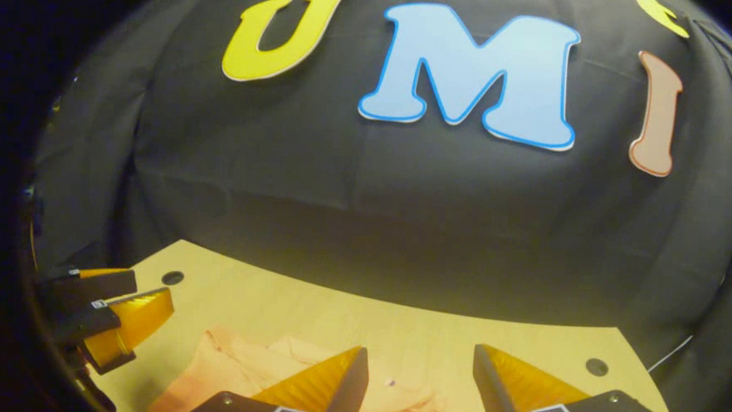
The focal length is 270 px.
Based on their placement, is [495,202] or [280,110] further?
[280,110]

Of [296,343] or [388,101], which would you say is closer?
[296,343]

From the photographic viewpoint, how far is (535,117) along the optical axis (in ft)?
1.08

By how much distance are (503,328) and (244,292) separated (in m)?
0.48

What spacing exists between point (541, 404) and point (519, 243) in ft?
1.23

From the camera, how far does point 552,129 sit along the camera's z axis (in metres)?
0.32

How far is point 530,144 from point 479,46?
208mm

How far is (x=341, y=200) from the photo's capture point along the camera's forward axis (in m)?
0.45

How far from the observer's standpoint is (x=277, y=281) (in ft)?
1.60

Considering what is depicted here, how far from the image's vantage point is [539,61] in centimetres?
30.2

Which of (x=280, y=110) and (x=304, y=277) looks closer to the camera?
(x=280, y=110)

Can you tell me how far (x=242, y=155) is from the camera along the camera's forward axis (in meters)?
0.48

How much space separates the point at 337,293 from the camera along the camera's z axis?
1.547ft

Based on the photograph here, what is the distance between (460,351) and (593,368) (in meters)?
0.26

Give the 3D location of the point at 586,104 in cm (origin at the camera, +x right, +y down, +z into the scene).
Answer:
(34.1, -21.0, 29.1)

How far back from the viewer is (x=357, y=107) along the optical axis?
16.15 inches

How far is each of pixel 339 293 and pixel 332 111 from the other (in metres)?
0.37

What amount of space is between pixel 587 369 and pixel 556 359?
6.9cm

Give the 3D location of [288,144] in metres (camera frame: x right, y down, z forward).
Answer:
(-0.143, -0.127, 0.453)

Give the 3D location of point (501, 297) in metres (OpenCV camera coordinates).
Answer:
(0.241, 0.186, 0.405)

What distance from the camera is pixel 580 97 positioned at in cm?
29.2
